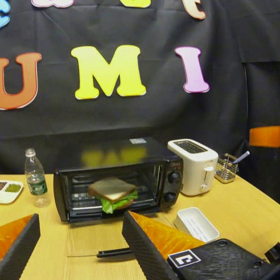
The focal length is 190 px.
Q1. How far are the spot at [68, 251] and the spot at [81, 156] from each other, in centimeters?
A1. 28.8

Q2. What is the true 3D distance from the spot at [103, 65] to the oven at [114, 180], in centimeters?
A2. 59.0

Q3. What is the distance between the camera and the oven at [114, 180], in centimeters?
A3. 52.8

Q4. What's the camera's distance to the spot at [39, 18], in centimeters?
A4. 58.8

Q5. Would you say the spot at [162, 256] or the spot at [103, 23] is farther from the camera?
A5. spot at [103, 23]

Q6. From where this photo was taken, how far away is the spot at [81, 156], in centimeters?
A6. 46.9

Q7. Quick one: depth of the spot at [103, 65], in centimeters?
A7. 77.4

